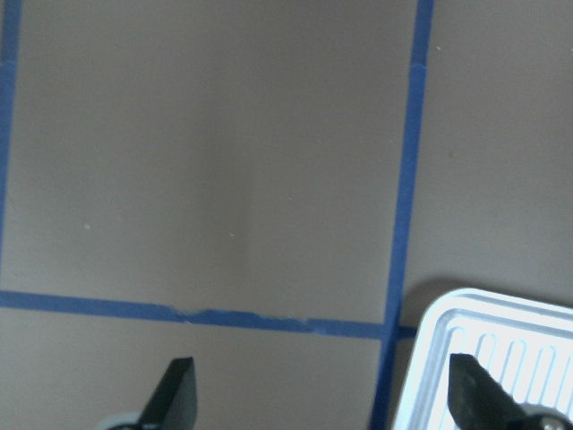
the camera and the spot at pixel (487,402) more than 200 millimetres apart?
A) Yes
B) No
B) No
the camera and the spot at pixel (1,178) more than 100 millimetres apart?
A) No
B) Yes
B) Yes
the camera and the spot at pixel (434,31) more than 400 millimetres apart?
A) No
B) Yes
A) No
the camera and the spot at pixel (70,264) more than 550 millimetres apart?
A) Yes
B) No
B) No
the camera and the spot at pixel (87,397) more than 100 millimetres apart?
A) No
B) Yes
B) Yes
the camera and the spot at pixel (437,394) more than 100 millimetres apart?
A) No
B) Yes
B) Yes
